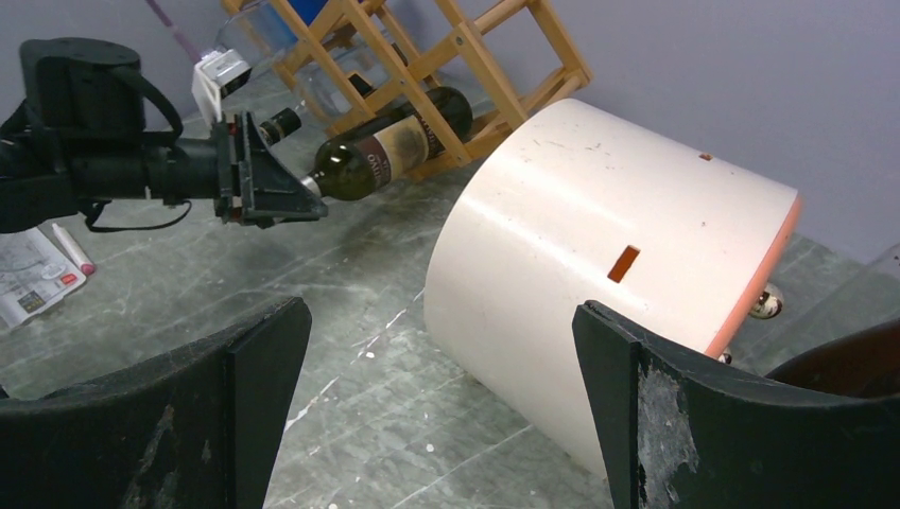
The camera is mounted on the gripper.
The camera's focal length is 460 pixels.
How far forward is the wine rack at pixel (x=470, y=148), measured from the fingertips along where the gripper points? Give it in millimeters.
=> 341 millimeters
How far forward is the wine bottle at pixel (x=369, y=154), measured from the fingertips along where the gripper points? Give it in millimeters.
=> 318 millimeters
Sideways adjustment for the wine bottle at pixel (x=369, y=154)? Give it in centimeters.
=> 9.1 centimeters to the left
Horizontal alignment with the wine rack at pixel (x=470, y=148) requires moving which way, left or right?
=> right
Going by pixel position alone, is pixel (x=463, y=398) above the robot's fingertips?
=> no
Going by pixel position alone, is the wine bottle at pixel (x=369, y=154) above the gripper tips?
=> yes
